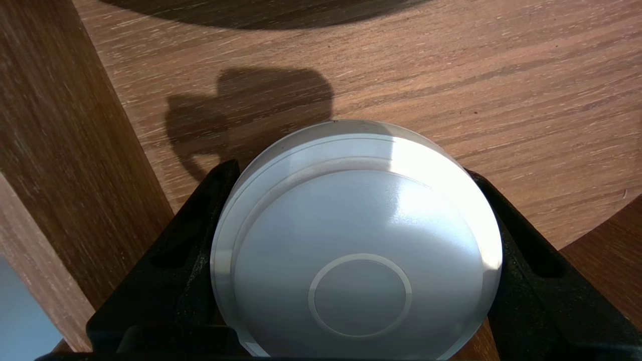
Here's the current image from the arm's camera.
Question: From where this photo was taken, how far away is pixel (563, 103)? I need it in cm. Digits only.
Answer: 15.2

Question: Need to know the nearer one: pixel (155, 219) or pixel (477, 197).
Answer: pixel (477, 197)

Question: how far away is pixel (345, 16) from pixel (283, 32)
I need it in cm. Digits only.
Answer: 2.6

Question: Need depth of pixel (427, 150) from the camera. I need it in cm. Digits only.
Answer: 7.6

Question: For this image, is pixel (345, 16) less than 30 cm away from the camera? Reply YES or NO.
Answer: YES

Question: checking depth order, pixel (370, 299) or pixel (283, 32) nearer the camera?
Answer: pixel (370, 299)

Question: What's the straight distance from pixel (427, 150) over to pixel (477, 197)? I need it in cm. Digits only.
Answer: 1.8

